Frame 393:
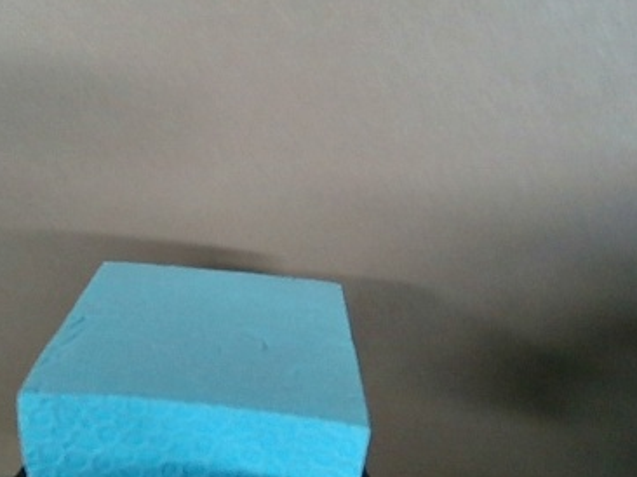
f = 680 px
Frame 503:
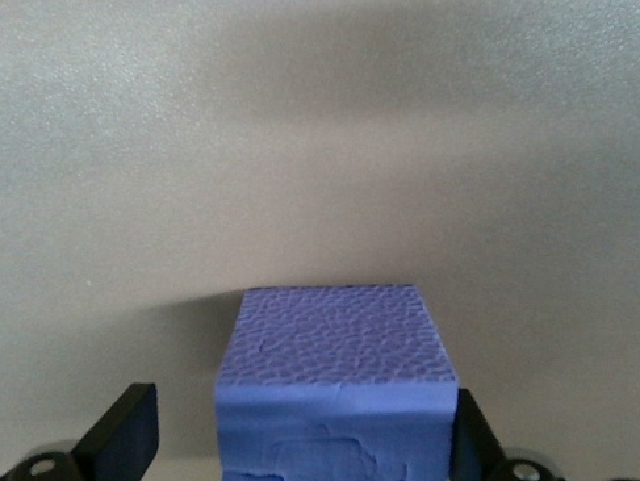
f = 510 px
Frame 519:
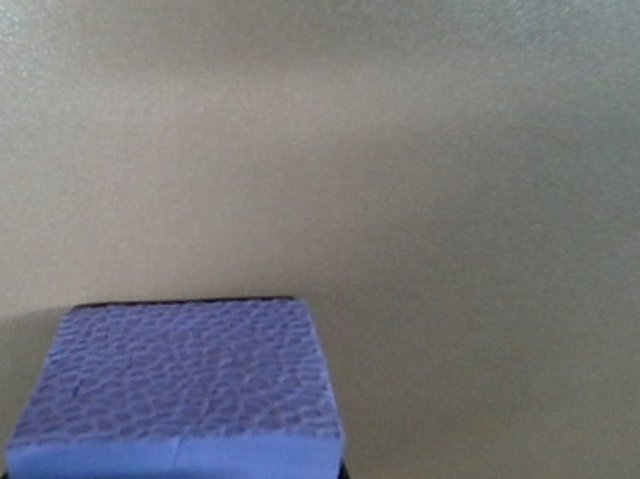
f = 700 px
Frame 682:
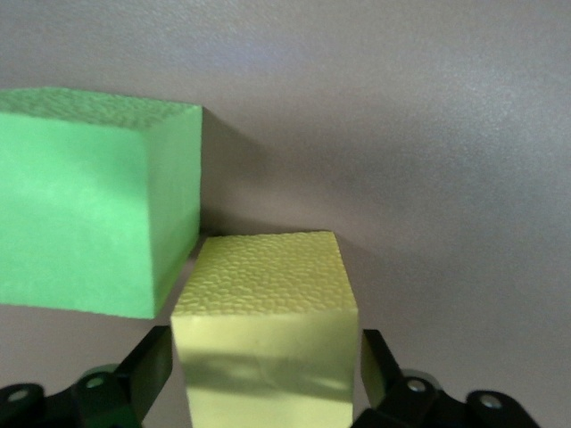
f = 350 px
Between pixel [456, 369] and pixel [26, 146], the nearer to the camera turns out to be pixel [26, 146].
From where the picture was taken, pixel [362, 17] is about 13 centimeters away.
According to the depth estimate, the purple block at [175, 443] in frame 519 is 12 centimeters from the camera.
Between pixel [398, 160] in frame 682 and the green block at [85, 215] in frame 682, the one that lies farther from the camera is pixel [398, 160] in frame 682.
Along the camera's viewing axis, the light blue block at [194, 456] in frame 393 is 11 centimeters out.
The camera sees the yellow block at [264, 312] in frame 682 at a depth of 11 centimeters.
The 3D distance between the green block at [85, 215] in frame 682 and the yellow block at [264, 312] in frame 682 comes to 6 centimeters.
